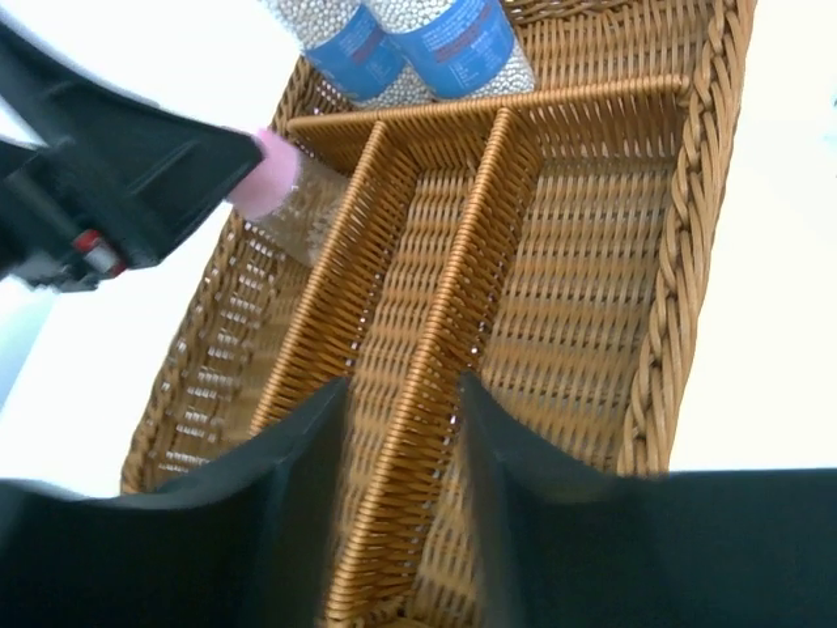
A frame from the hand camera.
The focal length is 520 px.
Operator: Is the gripper going to be short of the wicker tray at <521, 238> even after moving 25 cm in the direction it points? Return a boolean.
Robot: False
Operator: Tell me the sideways distance I'd have to cover to line up with the wicker tray at <521, 238>.
Robot: Right by 6.2 cm.
